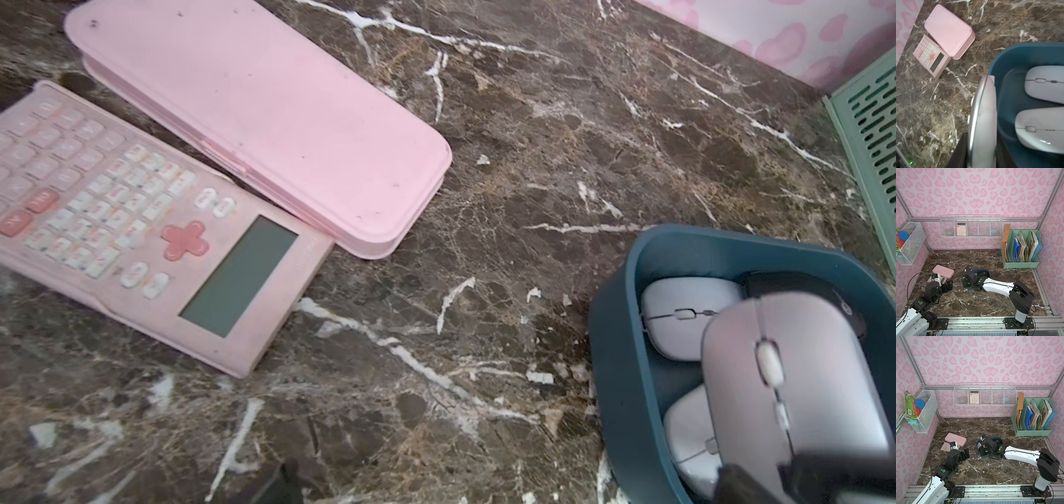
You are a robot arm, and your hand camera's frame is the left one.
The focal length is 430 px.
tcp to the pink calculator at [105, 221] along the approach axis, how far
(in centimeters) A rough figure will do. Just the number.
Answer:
12
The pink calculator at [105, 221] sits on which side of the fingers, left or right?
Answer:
left
